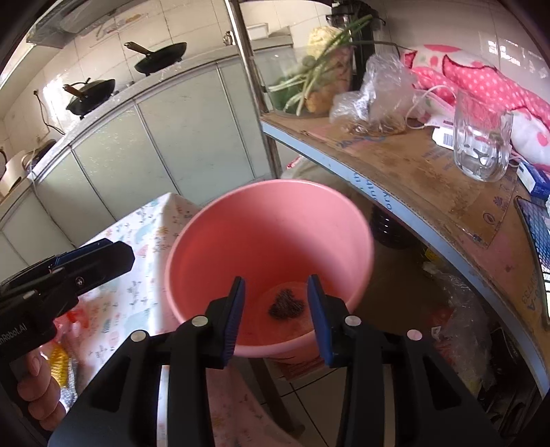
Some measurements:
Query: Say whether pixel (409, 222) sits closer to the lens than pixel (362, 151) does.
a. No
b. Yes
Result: b.
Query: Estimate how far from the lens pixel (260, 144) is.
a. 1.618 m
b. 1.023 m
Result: b.
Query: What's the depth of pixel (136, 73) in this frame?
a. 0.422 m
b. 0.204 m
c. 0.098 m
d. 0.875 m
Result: d.
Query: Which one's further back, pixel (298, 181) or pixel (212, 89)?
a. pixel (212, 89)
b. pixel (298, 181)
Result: a.
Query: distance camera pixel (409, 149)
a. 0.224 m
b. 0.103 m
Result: a.
